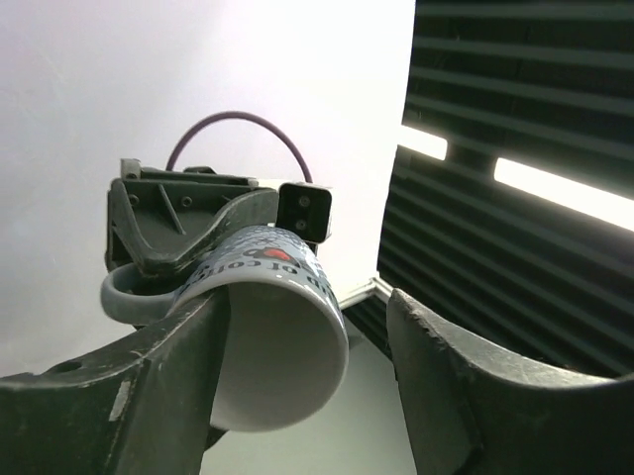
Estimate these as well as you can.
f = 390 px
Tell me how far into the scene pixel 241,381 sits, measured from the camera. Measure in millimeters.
156 mm.
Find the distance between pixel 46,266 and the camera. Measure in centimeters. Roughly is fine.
60 cm.
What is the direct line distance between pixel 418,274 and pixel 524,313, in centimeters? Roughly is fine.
73 cm.
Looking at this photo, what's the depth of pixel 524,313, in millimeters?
2025 mm.
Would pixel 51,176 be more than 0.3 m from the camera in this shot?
Yep.
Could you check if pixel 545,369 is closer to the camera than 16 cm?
Yep.
